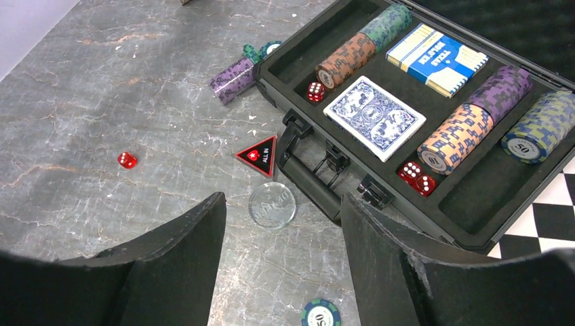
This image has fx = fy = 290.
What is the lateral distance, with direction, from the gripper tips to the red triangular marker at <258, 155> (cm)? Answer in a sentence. The TCP must translate sideways to align with the red triangular marker at <258, 155>, by 3.4 cm left.
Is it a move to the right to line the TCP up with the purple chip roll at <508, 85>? Yes.
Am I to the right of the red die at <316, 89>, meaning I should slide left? No.
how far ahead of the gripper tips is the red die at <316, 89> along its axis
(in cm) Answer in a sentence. The along-axis distance from the fingertips to the red die at <316, 89> works out to 21.7 cm.
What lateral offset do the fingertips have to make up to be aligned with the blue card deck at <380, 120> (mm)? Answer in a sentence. To be in line with the blue card deck at <380, 120>, the fingertips should slide 103 mm right.
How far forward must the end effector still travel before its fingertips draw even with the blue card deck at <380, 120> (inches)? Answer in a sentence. Looking down the gripper's axis, the fingertips are behind the blue card deck at <380, 120> by 6.1 in.
